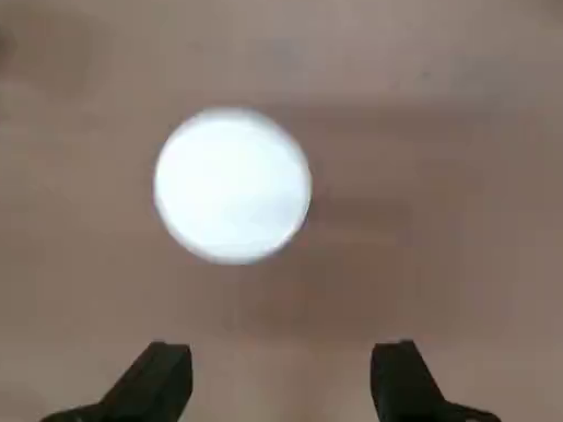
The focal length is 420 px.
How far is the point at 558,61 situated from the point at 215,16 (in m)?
0.356

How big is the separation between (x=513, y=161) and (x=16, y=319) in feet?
2.247

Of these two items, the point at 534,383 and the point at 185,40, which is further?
the point at 534,383

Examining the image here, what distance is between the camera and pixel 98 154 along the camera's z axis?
516 millimetres

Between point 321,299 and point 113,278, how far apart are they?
0.277m

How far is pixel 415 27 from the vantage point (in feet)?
1.385

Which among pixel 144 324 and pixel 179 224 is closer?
pixel 179 224

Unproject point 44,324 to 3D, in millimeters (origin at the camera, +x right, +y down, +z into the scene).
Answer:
(-333, 160, 615)

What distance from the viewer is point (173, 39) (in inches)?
18.11

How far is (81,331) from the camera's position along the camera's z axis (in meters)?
0.611

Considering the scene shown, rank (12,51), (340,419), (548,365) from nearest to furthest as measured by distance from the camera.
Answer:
(12,51) < (548,365) < (340,419)

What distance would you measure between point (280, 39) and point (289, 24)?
0.017m

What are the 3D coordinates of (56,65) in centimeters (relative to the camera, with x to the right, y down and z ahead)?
(-24.9, -16.2, 48.7)

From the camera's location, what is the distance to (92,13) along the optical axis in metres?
0.463

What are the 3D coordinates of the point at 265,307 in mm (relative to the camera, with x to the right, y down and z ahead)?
(-21, 128, 559)

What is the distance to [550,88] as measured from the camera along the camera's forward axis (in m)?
0.423

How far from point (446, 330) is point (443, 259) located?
0.345ft

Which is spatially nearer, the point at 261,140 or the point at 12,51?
the point at 261,140

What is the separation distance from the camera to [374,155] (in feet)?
1.546

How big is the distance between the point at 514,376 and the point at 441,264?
0.675 feet

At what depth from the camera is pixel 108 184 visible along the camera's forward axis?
0.527 metres

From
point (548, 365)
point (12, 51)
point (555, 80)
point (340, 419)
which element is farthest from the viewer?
point (340, 419)

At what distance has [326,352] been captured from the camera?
1.877 feet
